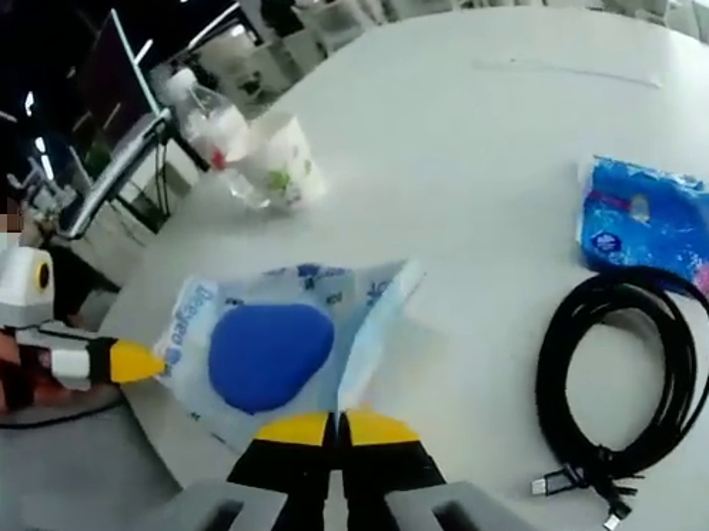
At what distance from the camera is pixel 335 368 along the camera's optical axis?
14.3 cm

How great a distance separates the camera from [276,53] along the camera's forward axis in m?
2.921

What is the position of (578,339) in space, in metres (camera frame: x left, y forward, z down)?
(-0.117, 0.122, 0.037)

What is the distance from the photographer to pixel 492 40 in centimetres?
39.9

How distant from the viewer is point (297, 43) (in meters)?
2.477

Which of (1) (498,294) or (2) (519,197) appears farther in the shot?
(2) (519,197)

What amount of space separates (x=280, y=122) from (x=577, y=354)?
0.298 meters

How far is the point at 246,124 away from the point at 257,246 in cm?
12.8

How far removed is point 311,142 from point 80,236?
370mm

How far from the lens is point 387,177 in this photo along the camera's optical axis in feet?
0.881

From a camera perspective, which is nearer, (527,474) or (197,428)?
(527,474)

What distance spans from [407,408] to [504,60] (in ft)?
1.534

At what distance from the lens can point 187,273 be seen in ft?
1.058

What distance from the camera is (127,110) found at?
1.290ft

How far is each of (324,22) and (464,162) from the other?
9.155ft

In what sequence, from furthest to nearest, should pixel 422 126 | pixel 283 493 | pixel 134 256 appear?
1. pixel 134 256
2. pixel 422 126
3. pixel 283 493

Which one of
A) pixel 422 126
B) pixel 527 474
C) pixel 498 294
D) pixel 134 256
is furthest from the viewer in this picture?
pixel 134 256

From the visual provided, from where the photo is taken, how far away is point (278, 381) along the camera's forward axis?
0.156 m

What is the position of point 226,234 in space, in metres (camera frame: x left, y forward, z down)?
(0.150, 0.332, -0.036)

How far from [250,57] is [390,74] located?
3.794 m

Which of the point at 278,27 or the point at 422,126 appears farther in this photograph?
the point at 278,27

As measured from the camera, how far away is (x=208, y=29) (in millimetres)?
3134

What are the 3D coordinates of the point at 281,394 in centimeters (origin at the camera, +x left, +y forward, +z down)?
(3.9, 15.0, 7.1)
